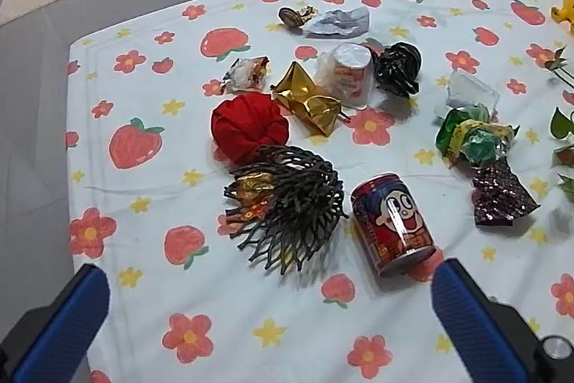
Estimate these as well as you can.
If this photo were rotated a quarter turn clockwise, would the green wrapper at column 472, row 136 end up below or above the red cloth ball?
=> below
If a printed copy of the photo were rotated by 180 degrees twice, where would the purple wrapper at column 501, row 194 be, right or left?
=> right
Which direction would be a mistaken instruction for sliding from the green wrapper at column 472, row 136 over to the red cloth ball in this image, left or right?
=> right
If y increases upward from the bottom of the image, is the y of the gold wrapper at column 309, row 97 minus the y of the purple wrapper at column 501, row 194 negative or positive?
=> positive
